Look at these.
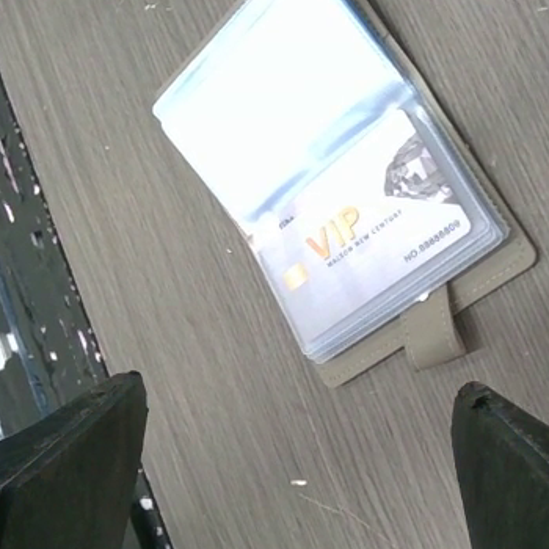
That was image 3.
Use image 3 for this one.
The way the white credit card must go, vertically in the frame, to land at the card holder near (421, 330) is down.
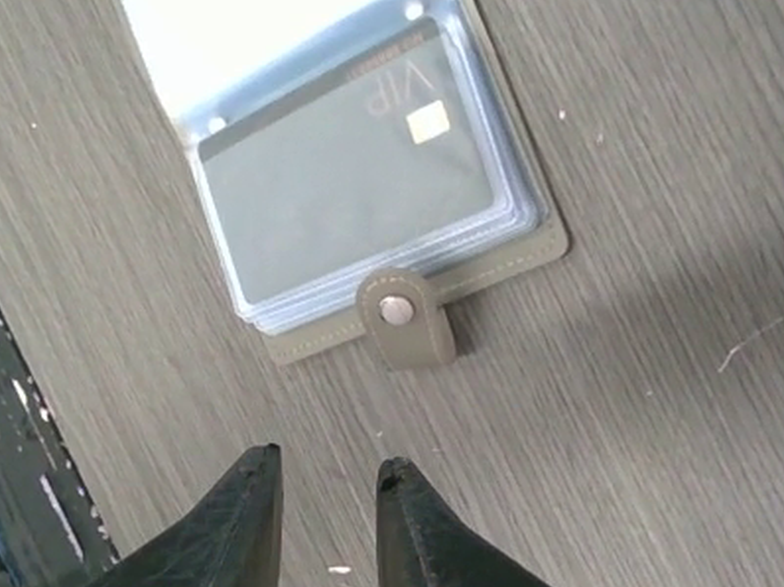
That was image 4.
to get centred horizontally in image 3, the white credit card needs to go left.
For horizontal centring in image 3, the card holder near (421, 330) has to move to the left.
